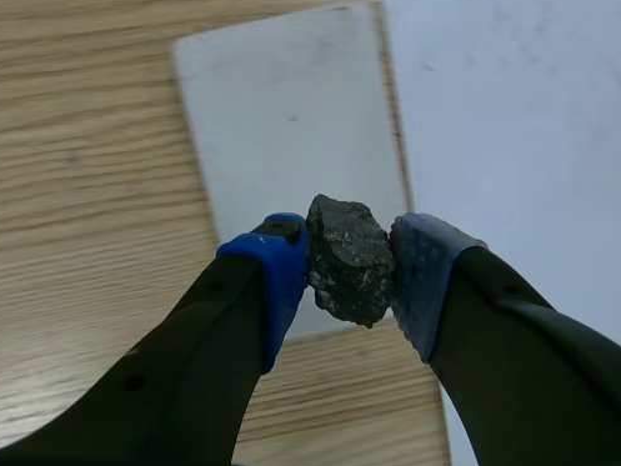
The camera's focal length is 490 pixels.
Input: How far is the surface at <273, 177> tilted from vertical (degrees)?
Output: 88
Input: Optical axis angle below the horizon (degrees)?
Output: 81
